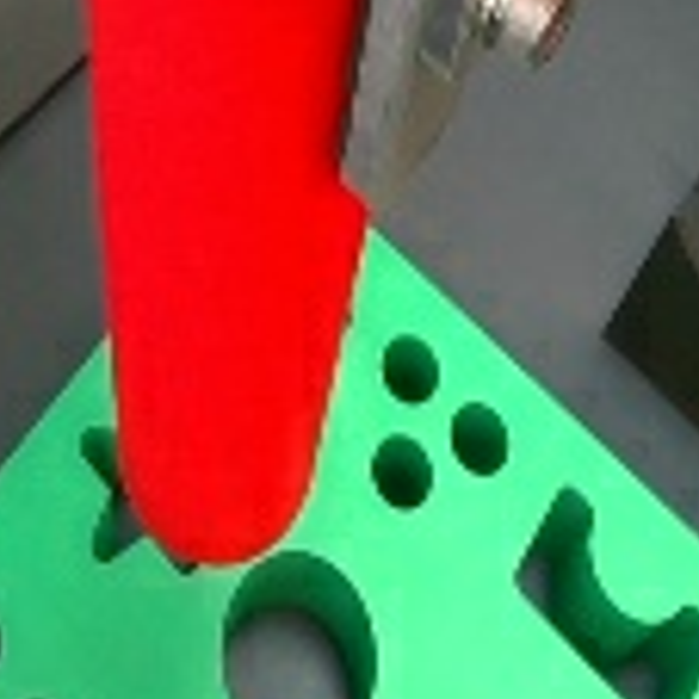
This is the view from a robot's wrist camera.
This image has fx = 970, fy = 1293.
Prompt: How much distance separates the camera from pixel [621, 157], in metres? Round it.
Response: 0.50

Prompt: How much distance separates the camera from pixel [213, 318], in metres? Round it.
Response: 0.17

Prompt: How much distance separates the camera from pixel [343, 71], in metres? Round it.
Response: 0.14

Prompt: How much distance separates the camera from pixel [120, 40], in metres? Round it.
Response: 0.13

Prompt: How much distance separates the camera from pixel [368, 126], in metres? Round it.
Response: 0.13

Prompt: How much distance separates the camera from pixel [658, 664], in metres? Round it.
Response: 0.40

